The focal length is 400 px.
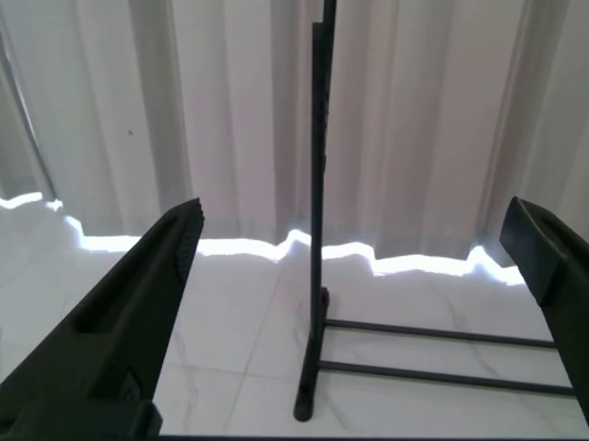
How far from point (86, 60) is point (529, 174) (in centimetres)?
135.5

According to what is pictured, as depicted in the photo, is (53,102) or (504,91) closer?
(504,91)

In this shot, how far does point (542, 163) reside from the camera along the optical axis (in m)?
1.093

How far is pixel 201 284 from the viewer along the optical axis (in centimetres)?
118.0

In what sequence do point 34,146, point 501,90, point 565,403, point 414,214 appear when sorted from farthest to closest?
point 34,146
point 414,214
point 501,90
point 565,403

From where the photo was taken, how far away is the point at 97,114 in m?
1.304

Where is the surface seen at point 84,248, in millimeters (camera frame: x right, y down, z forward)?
(-663, 88, 1312)

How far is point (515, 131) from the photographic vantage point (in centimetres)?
107.8

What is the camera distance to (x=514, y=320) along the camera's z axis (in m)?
1.062

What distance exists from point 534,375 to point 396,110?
76.5 centimetres

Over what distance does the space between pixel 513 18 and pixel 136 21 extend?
98.7cm

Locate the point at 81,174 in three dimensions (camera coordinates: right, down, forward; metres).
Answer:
(-0.707, -0.154, 1.384)

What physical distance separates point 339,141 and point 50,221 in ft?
3.382

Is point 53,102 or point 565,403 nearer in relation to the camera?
point 565,403

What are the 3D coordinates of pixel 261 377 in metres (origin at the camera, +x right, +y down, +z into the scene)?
(-0.072, 0.359, 0.914)

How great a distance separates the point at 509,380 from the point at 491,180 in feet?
1.846

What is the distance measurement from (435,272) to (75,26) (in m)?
1.303

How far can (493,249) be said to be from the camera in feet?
4.055

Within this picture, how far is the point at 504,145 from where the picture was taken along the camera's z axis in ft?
3.621

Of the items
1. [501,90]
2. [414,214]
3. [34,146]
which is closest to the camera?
[501,90]

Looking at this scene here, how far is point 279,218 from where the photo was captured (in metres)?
1.340

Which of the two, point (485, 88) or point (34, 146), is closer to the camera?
point (485, 88)

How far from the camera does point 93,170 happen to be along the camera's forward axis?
138.9 centimetres
